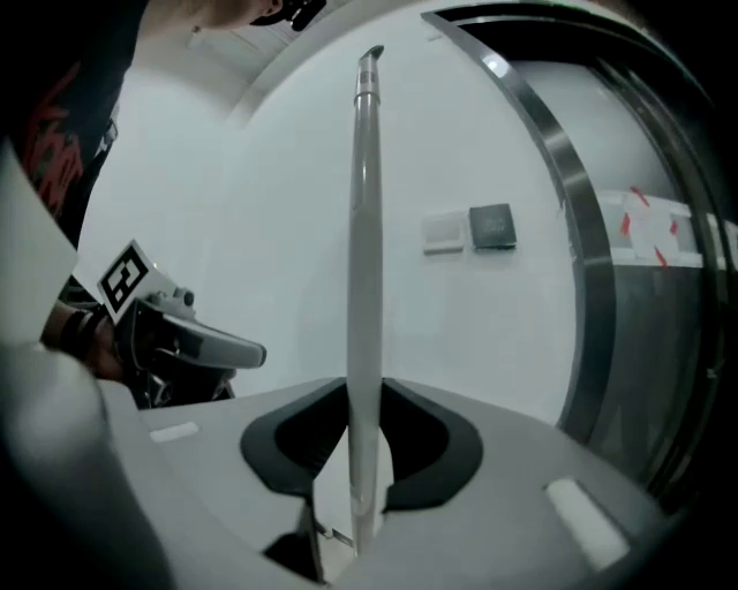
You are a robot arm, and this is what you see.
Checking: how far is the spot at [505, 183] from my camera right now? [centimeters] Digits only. 27.1
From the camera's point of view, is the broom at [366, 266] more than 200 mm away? No.
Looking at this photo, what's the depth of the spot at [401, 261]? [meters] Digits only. 0.388
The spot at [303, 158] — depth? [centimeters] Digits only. 61.1
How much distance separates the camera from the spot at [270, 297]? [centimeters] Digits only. 63.3
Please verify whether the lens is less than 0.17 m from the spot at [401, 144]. No.
